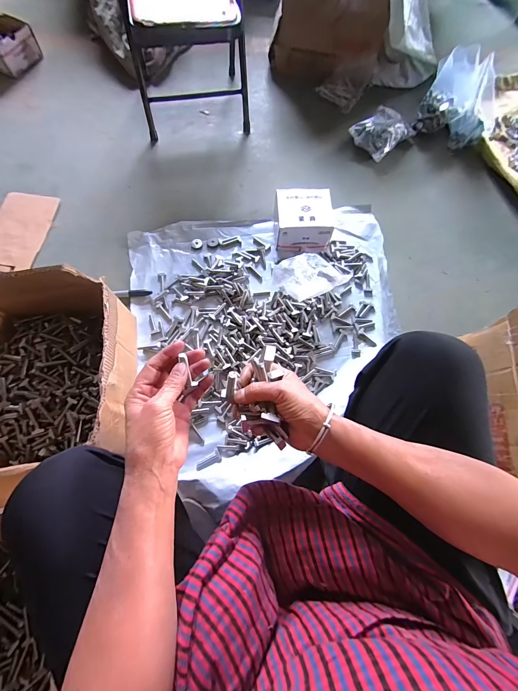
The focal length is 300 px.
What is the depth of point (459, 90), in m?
0.85
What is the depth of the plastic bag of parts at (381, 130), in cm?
95.7
